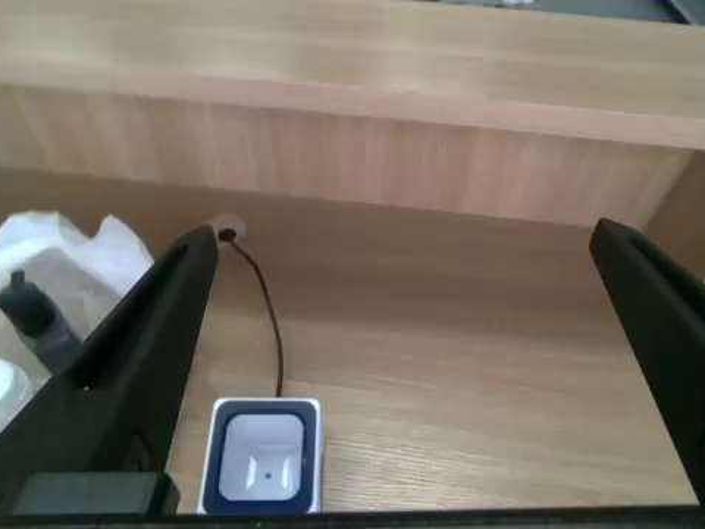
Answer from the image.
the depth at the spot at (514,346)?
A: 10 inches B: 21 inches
B
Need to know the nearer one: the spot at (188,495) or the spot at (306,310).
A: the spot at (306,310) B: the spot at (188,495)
B
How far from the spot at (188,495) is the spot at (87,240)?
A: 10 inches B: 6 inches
A
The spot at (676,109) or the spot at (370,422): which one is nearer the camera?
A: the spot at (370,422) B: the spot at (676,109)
B
